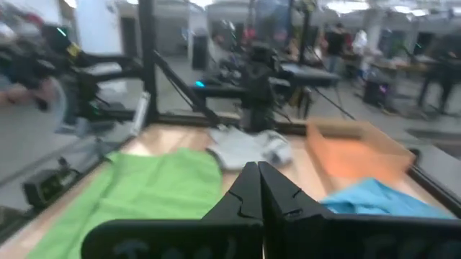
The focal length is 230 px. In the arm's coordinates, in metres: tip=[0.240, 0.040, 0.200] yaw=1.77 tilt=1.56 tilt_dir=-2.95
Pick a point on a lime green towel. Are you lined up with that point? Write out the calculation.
Lime green towel: pixel (163, 187)
Going straight down, the gripper lands: below the picture
Error right in the picture ≈ -0.125 m
Error up in the picture ≈ 0.295 m
Picture right, in the arm's axes = (cos(yaw), sin(yaw)) = (cos(1.77), sin(1.77)) = (-0.198, 0.980)
Picture up, in the arm's axes = (-sin(yaw), cos(yaw)) = (-0.980, -0.198)
Move = error right × picture right + error up × picture up = -0.125 × (-0.198, 0.980) + 0.295 × (-0.980, -0.198) = (-0.264, -0.181) m
New position = tip + move = (0.240, 0.040) + (-0.264, -0.181) = (-0.024, -0.141) m
Distance to move = √((-0.264)² + (-0.181)²) = 0.320 m
Lined up (within 0.02 m)? 0.320 ≥ 0.02, so no
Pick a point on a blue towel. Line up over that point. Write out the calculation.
Blue towel: pixel (369, 198)
Going straight down, the gripper lands: below the picture
Error right in the picture ≈ 0.257 m
Error up in the picture ≈ 0.252 m
Picture right, in the arm's axes = (cos(yaw), sin(yaw)) = (cos(1.77), sin(1.77)) = (-0.198, 0.980)
Picture up, in the arm's axes = (-sin(yaw), cos(yaw)) = (-0.980, -0.198)
Move = error right × picture right + error up × picture up = 0.257 × (-0.198, 0.980) + 0.252 × (-0.980, -0.198) = (-0.298, 0.202) m
New position = tip + move = (0.240, 0.040) + (-0.298, 0.202) = (-0.058, 0.242) m
Distance to move = √((-0.298)² + 0.202²) = 0.360 m
Lined up before moving (within 0.02 m)? 0.360 ≥ 0.02, so no
